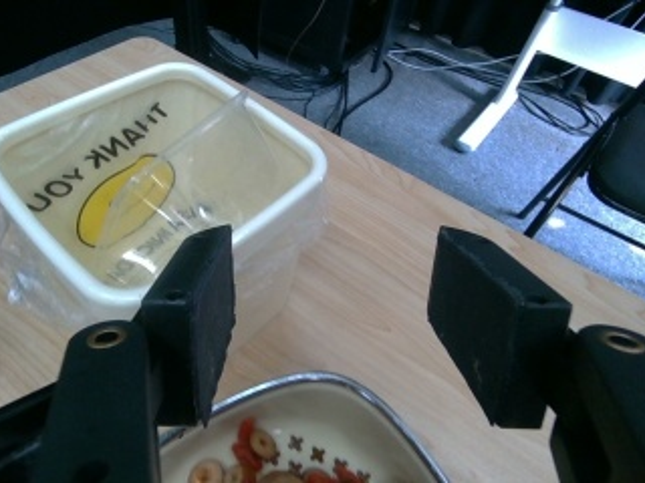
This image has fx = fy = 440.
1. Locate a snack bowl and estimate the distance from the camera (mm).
column 307, row 441, 204mm
